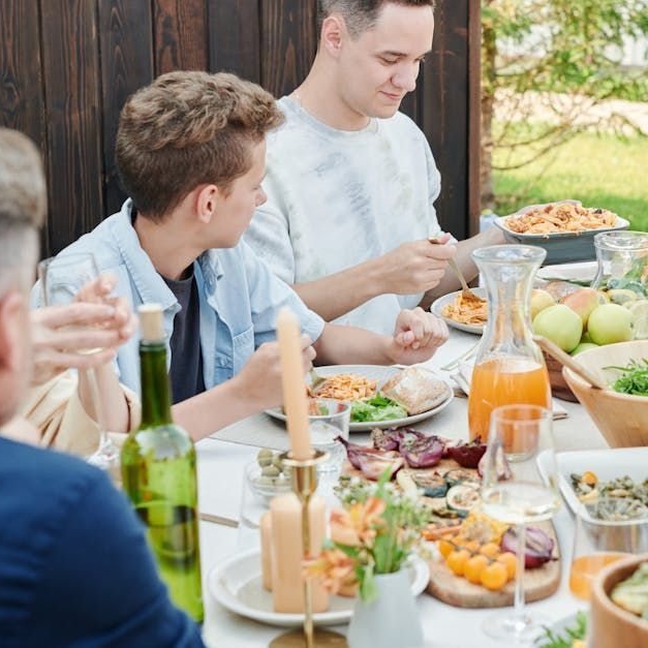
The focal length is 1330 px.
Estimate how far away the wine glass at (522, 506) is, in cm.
174.9
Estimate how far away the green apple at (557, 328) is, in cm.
278.7
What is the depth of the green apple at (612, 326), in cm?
279.3
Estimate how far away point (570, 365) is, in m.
2.314
